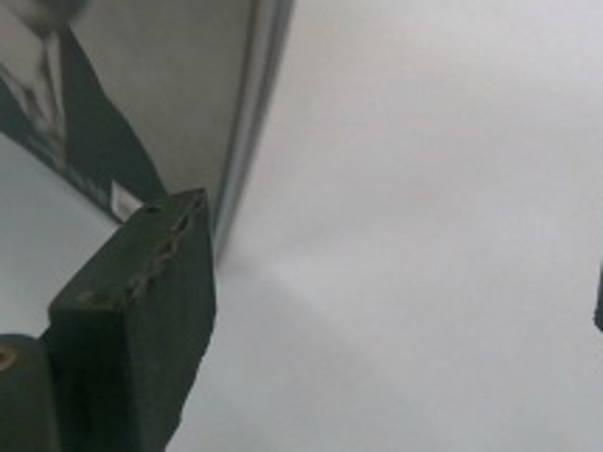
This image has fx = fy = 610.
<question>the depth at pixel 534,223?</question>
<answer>26.4 cm</answer>
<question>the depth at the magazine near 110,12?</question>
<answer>18.7 cm</answer>
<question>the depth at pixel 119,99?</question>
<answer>21.1 cm</answer>
